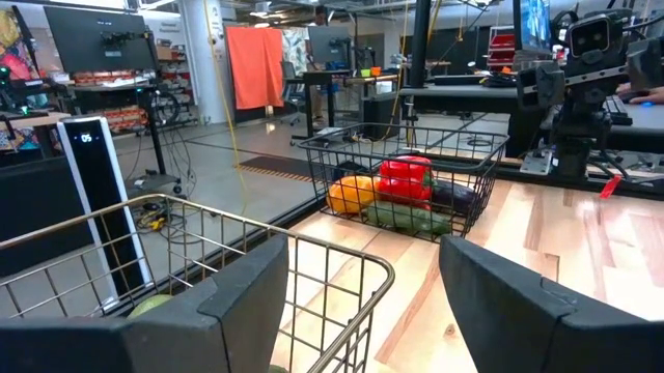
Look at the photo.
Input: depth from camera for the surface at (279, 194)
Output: 3.10 meters
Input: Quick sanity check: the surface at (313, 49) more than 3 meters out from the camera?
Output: yes
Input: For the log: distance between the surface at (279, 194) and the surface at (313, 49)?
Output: 2.06 meters
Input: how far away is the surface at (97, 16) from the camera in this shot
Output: 2.39 meters
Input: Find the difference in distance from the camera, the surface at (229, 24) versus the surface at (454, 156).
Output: 4.73 meters
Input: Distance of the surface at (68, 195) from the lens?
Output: 2.06 meters
